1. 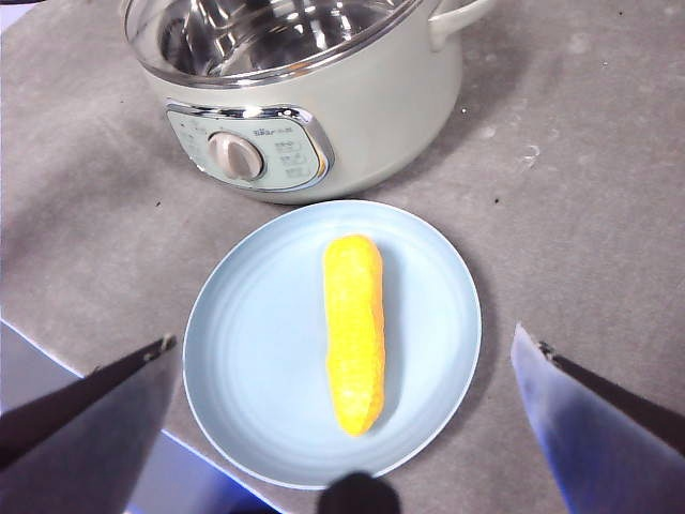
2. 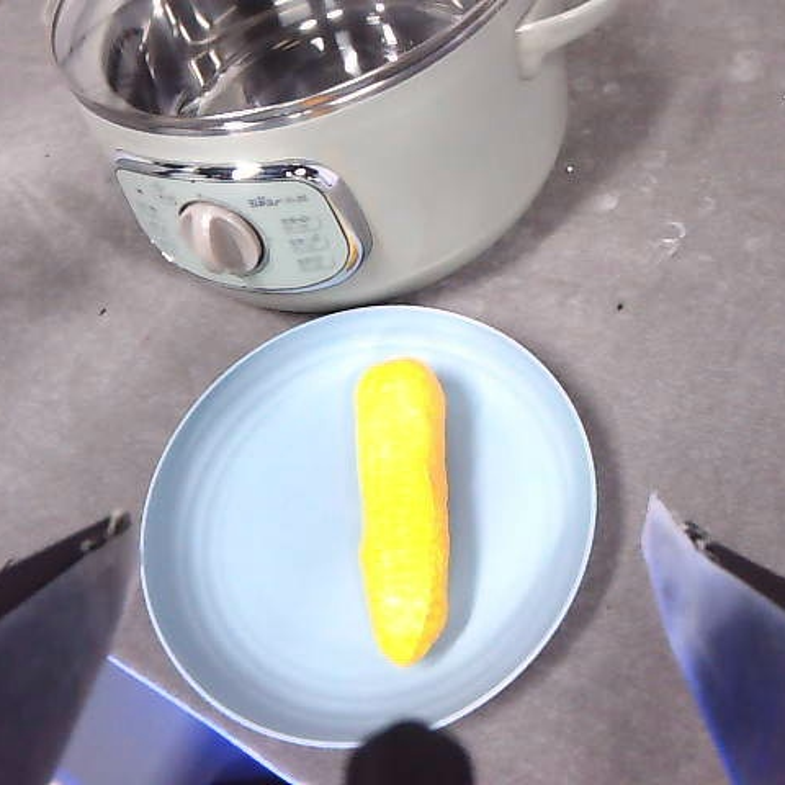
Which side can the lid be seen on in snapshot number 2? left
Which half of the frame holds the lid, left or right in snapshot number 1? left
